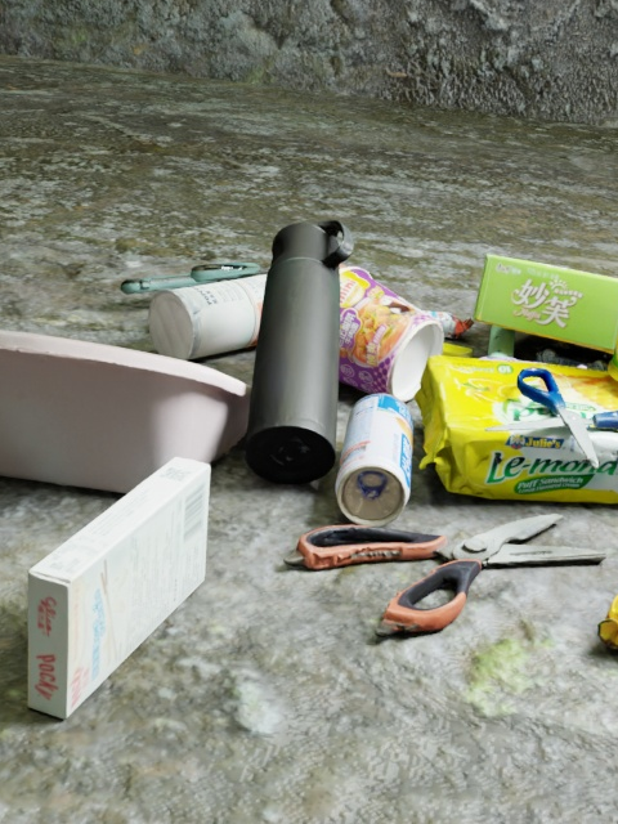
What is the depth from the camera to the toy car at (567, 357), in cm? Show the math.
Opposite edges: (538, 349), (608, 363)
True span across the view ~ 7.1 cm
Span in pixels = sqrt((608 - 538)**2 + (363 - 349)**2) = 71 px
Focal length ~ 1180 px
Distance = focal length * true span / span in pixels = 1180 * 7.1 / 71 = 118.0 cm
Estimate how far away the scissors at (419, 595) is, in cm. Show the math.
Opposite edges: (303, 567), (603, 553)
True span across the view ~ 20.3 cm
Span in pixels = sqrt((603 - 303)**2 + (567 - 553)**2) = 300 px
Distance = focal length * true span / span in pixels = 1180 * 20.3 / 300 = 79.8 cm
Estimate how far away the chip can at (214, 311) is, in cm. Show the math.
Opposite edges: (149, 330), (262, 310)
True span across the view ~ 11.3 cm
Span in pixels = sqrt((262 - 149)**2 + (330 - 310)**2) = 115 px
Distance = focal length * true span / span in pixels = 1180 * 11.3 / 115 = 115.9 cm
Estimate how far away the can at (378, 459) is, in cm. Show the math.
Opposite edges: (381, 393), (369, 525)
True span across the view ~ 10.0 cm
Span in pixels = sqrt((381 - 369)**2 + (525 - 393)**2) = 133 px
Distance = focal length * true span / span in pixels = 1180 * 10.0 / 133 = 88.7 cm
